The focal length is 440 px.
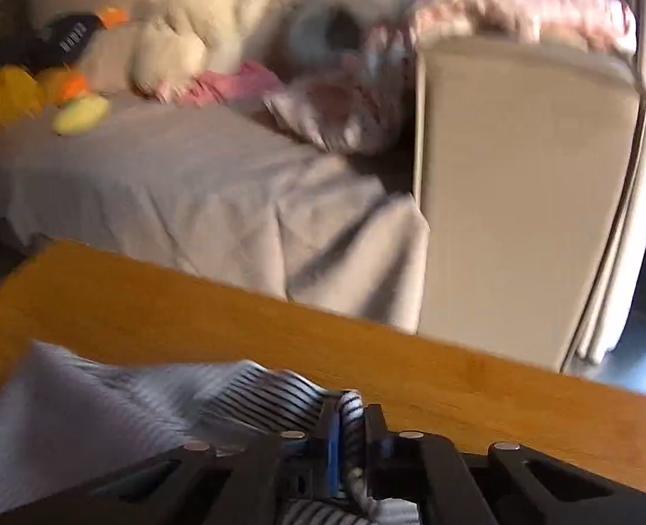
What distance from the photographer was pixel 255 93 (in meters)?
0.98

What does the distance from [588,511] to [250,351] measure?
0.18 metres

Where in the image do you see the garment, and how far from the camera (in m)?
[279, 395], 0.158 m

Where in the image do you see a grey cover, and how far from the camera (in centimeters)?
[179, 189], 67.1 centimeters

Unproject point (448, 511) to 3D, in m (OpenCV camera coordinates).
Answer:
(0.019, 0.037, 0.056)

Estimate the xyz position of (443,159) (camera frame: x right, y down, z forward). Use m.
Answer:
(0.129, -0.114, 0.453)

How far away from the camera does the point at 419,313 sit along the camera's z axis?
55.1 centimetres

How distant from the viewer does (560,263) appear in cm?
43.7

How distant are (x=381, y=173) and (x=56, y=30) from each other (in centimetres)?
172.6

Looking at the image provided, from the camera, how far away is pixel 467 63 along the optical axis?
38.7cm

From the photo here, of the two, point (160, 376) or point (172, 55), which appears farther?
point (172, 55)

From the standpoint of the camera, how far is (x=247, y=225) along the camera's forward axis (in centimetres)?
61.3

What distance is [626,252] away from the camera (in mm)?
682

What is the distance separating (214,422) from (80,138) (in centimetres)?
107.9

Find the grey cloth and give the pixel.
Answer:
[50, 430]

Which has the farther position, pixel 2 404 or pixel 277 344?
pixel 277 344

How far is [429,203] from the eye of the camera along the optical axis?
1.605ft

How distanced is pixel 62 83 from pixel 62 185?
92.2cm

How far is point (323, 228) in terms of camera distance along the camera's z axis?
0.56 metres

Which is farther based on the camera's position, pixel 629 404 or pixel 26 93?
pixel 26 93
